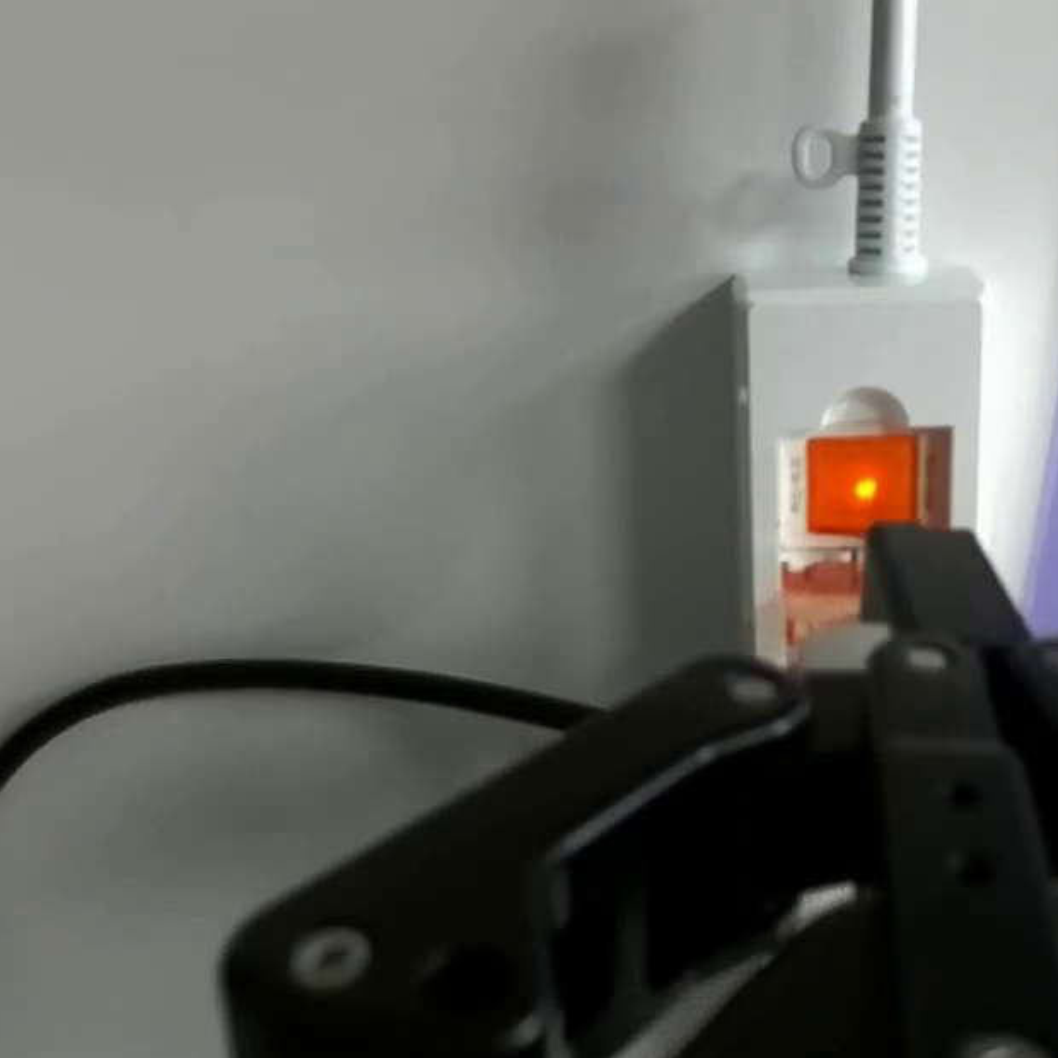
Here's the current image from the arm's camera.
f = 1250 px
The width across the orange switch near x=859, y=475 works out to 2.1 cm.
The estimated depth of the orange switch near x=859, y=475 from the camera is 23.7 cm.
